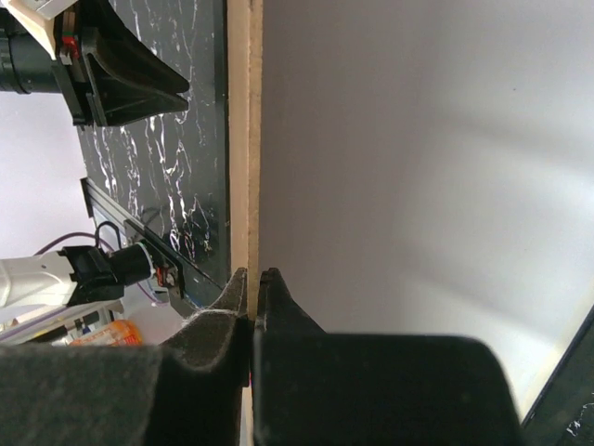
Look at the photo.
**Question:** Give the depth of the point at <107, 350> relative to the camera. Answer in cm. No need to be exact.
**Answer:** 3 cm

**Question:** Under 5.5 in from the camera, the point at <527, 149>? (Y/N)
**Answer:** N

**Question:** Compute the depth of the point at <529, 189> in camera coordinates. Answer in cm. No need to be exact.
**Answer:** 21 cm

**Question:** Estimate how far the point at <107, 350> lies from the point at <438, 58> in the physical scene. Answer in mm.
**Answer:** 240 mm

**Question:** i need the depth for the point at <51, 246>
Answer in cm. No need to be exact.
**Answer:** 84 cm

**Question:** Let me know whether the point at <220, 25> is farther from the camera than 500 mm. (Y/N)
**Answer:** N

